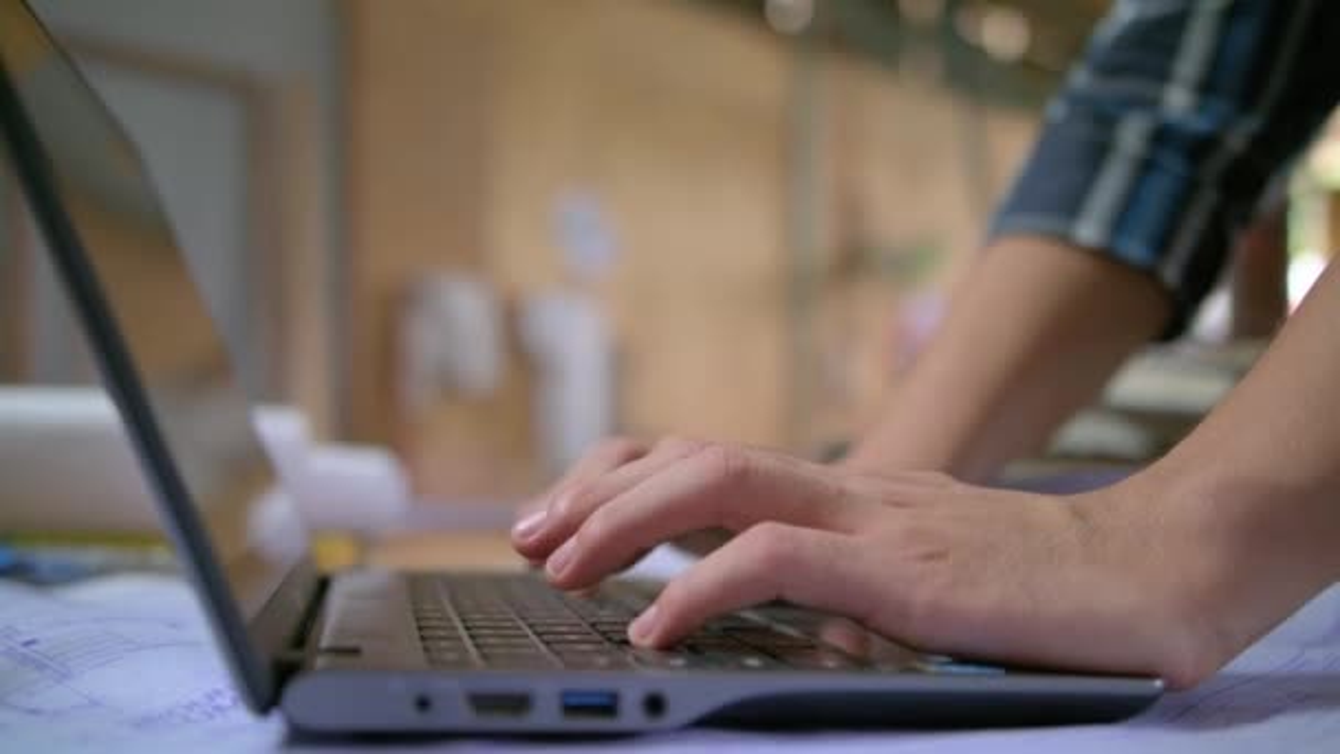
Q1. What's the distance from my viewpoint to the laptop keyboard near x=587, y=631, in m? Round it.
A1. 0.49

